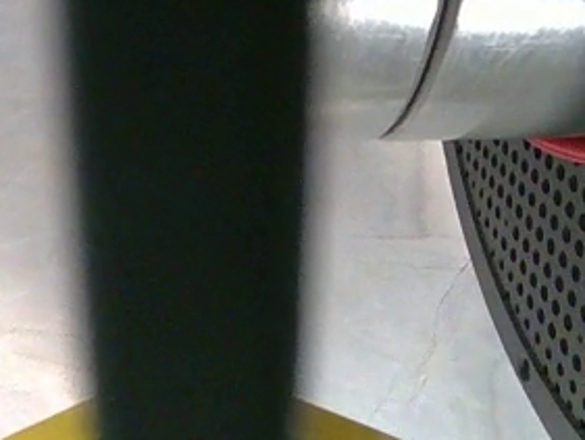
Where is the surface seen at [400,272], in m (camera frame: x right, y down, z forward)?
(0.033, 0.016, 0.264)

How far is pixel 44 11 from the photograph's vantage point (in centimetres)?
26.6

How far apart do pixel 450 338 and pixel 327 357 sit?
40 millimetres

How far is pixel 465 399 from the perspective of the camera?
272 millimetres

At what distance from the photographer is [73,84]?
0.892 feet

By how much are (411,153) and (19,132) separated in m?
0.136

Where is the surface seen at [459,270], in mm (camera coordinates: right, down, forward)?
(50, 14, 259)

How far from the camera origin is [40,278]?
0.298 meters

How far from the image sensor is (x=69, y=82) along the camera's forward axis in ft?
0.891

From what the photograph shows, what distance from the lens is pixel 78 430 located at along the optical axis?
8.1 cm

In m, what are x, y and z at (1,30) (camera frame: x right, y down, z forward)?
(-0.102, -0.066, 0.272)

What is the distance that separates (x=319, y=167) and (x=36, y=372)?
139 mm

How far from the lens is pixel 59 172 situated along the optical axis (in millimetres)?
283

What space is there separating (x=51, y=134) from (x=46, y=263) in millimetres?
49

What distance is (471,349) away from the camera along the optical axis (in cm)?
26.6

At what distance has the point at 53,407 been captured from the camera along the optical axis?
0.313m
